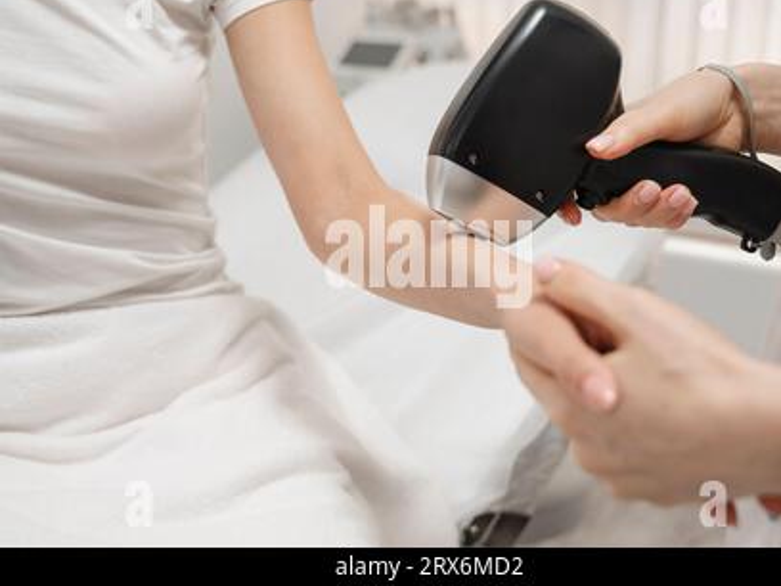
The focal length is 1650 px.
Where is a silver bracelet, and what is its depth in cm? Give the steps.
Pixel: (745, 104)
Opposite edges: (722, 66), (758, 157)
Span in pixels = sqrt((758 - 722)^2 + (157 - 66)^2) = 98 px
True span ≈ 7.1 cm
Depth = focal length * true span / span in pixels = 1650 * 7.1 / 98 = 119.5 cm
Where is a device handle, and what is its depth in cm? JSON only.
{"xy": [707, 180], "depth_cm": 116.9}
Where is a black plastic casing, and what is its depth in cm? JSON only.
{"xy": [575, 108], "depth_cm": 110.1}
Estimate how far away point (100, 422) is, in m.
1.262
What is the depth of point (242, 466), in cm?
124.5
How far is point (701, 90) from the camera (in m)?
1.170
